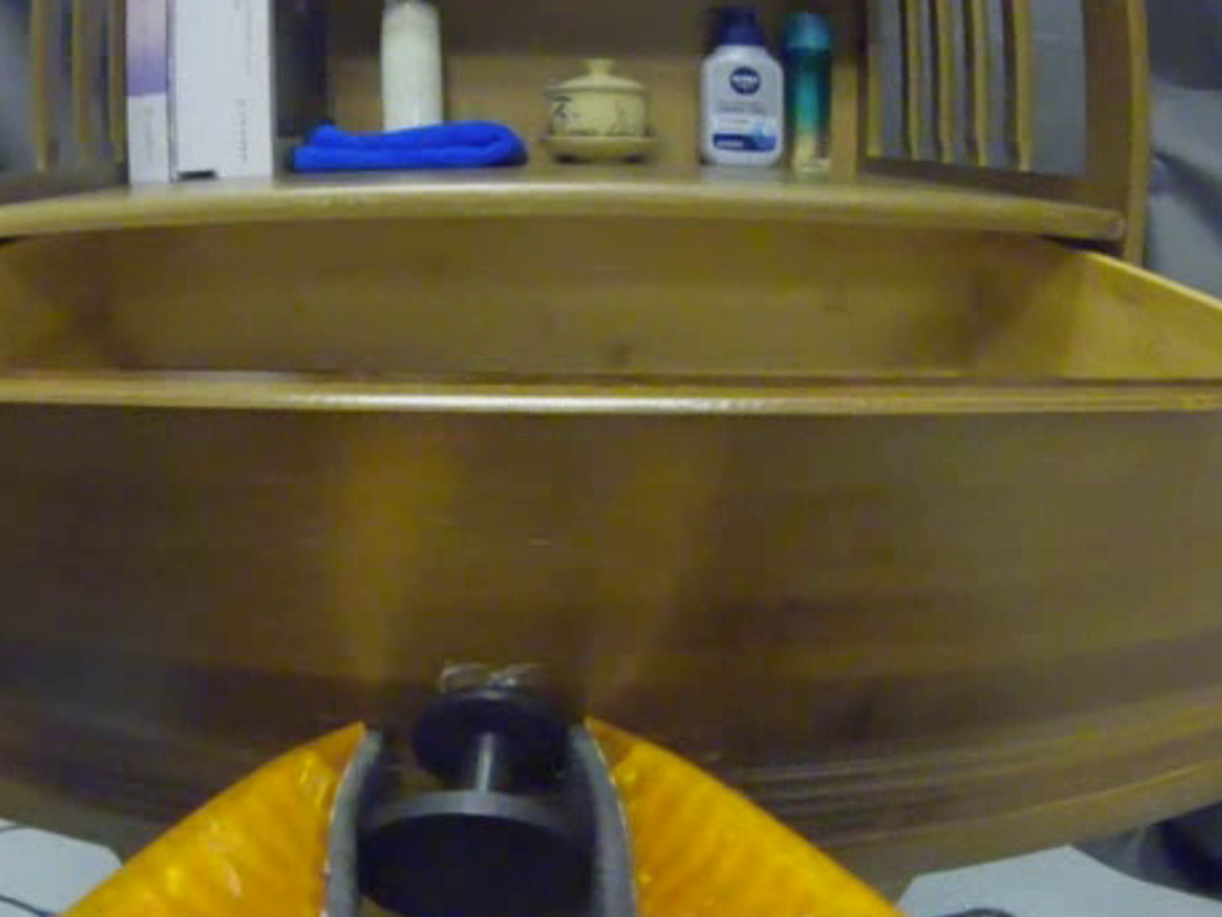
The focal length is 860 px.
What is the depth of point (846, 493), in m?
0.13
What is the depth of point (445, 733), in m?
0.13
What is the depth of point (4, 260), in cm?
33.2
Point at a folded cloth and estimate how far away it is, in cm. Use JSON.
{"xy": [407, 145], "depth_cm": 51.9}
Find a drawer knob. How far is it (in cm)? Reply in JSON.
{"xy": [479, 819], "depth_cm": 10.2}
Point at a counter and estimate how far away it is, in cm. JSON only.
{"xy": [894, 209], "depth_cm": 31.5}
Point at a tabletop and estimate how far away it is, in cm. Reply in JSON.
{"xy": [533, 207], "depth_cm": 32.6}
